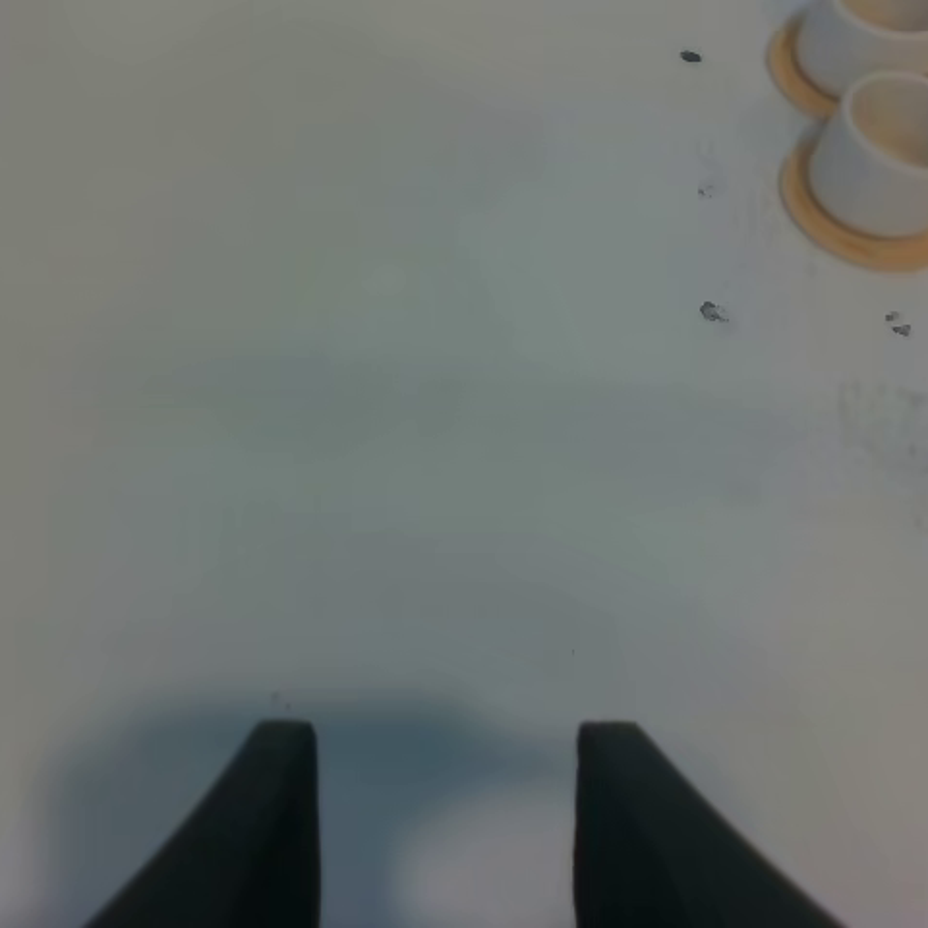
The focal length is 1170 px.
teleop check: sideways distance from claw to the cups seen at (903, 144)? For the cups seen at (903, 144): 0.182 metres to the right.
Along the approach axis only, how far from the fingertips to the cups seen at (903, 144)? That'd be 0.367 metres.
